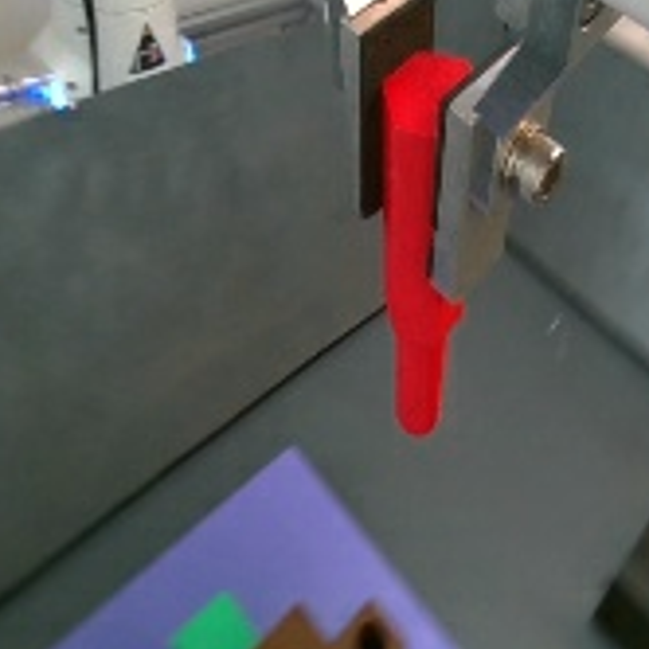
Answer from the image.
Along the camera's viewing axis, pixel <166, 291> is nineteen inches out.
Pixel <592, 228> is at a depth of twenty-five inches.
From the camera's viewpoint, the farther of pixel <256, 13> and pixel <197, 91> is pixel <256, 13>.
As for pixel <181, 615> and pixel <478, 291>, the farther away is pixel <478, 291>.
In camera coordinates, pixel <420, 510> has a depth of nineteen inches.
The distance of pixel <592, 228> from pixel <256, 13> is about twenty-four inches.
